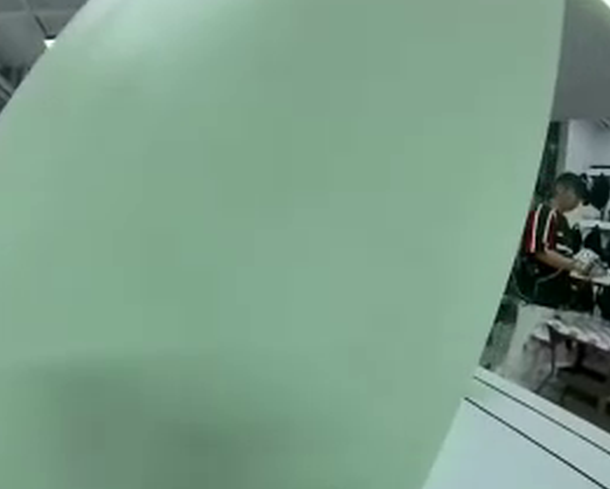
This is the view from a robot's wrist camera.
Could you estimate how far the surface at (x=527, y=445) is from the camera?
1: 281 mm
2: 504 mm

1

whether the surface at (x=604, y=235) is farther from the viewer than the surface at (x=590, y=459)
1: Yes
2: No

1

which one is more distant the surface at (x=475, y=450) or the surface at (x=503, y=476)
1: the surface at (x=475, y=450)
2: the surface at (x=503, y=476)

1

Straight-line distance, the surface at (x=590, y=459) to the surface at (x=604, y=235)?
1: 1015 mm
2: 3014 mm
3: 5196 mm
4: 1749 mm

2

